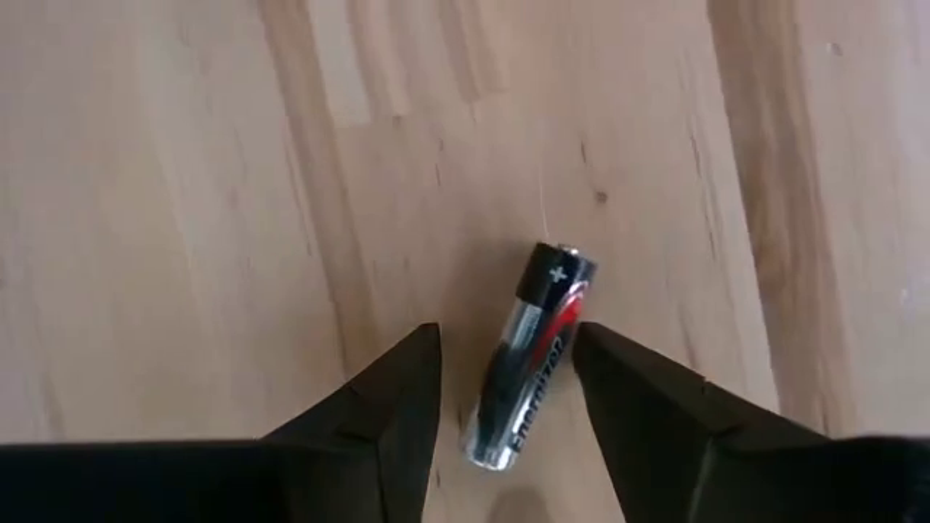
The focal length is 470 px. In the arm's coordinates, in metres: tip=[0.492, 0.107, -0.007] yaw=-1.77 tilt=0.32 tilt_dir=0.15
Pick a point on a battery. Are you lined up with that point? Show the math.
Battery: pixel (554, 285)
Spot straight below the gripper: (520, 342)
Gap right in the picture ≈ 0.006 m
Gap up in the picture ≈ 0.015 m
Picture right, in the arm's axes = (cos(yaw), sin(yaw)) = (cos(-1.77), sin(-1.77)) = (-0.198, -0.980)
Picture up, in the arm's axes = (-sin(yaw), cos(yaw)) = (0.980, -0.198)
Move = gap right · picture right + gap up · picture up = 0.006 · (-0.198, -0.980) + 0.015 · (0.980, -0.198) = (0.014, -0.009) m
Target = tip + move = (0.492, 0.107) + (0.014, -0.009) = (0.506, 0.098) m
Length of the move = √(0.014² + (-0.009)²) = 0.017 m
Lined up (within 0.02 m)? 0.017 < 0.02, so yes
